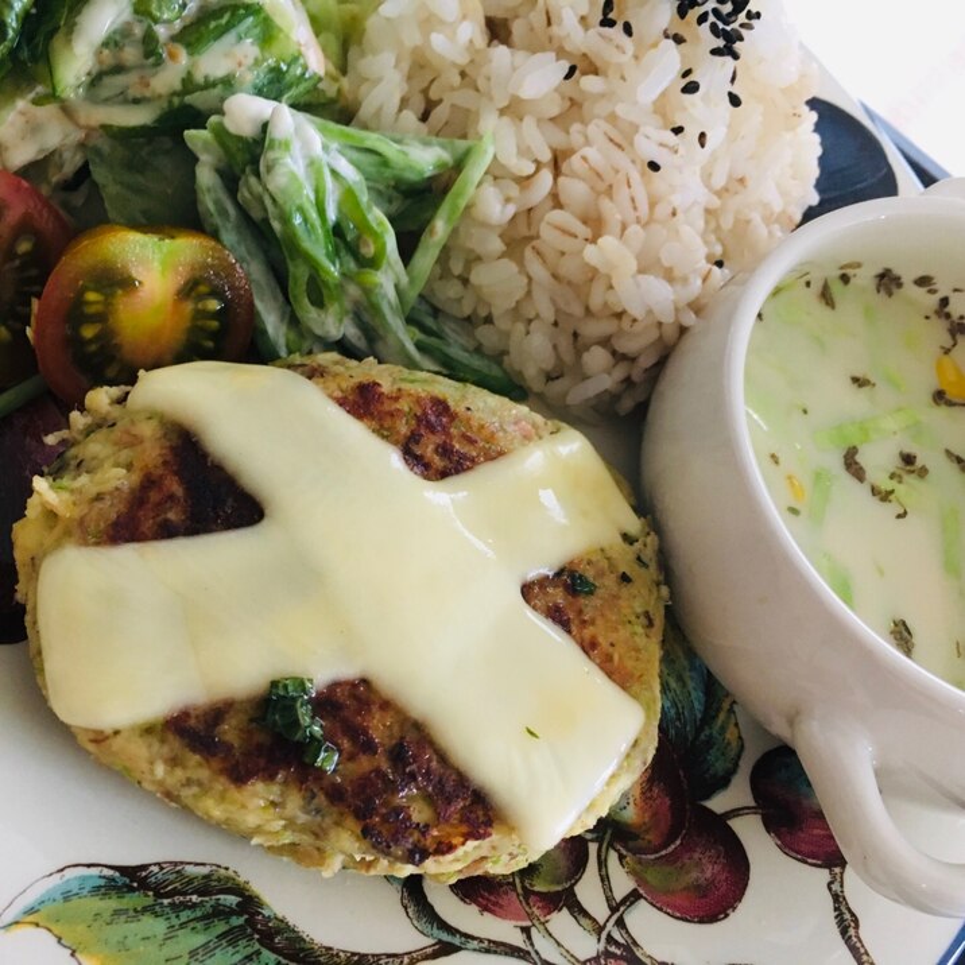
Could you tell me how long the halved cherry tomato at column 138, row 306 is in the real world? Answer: 34 millimetres
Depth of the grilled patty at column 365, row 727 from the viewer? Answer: 222 millimetres
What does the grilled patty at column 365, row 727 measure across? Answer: 69 millimetres
